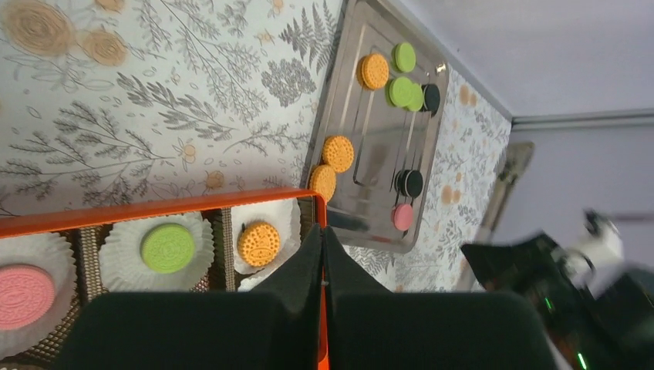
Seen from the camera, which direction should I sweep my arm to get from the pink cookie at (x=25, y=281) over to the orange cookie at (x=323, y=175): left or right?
right
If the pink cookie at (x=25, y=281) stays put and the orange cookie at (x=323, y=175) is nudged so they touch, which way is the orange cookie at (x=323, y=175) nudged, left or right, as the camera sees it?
left
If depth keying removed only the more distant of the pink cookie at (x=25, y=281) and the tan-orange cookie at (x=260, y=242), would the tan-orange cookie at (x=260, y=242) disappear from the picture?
yes
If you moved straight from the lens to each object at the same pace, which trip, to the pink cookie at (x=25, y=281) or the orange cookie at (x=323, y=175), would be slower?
the orange cookie
